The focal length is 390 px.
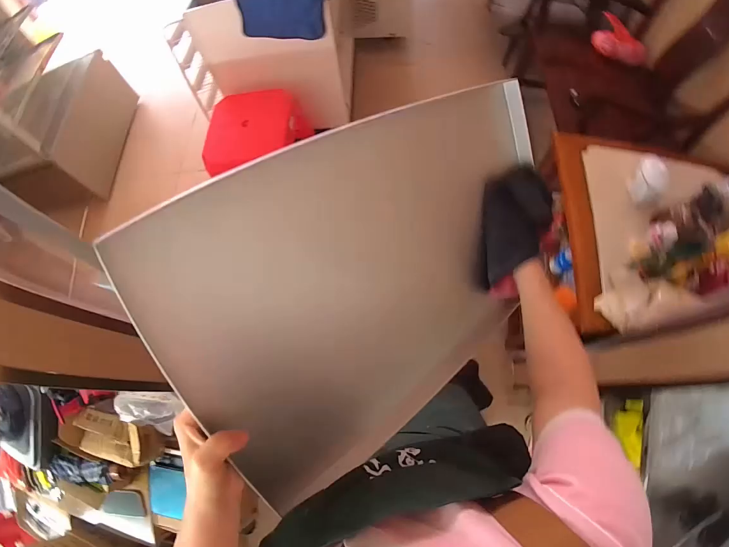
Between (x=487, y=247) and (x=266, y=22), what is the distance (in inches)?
37.39

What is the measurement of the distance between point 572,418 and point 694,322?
1.470 ft

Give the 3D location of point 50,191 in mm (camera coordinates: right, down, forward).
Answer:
(-1692, -433, 1557)

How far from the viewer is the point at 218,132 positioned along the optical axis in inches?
48.12

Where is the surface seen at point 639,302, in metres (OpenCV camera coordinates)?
(0.531, 0.058, 0.620)

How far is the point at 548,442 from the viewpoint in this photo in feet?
1.000

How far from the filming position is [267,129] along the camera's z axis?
123.9cm

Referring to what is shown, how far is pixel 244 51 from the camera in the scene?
110.0 centimetres

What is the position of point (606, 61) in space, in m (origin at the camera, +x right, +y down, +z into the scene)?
(0.935, -0.829, 1.141)

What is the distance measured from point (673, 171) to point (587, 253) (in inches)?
23.92

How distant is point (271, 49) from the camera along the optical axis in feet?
3.585

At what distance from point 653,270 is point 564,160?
37.5cm

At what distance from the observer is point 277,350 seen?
1.530 feet

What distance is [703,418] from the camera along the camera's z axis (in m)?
0.504

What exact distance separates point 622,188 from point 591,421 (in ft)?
2.453

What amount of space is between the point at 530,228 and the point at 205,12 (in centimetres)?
114.6

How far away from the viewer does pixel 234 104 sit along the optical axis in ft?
3.964

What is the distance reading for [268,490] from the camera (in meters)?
0.397
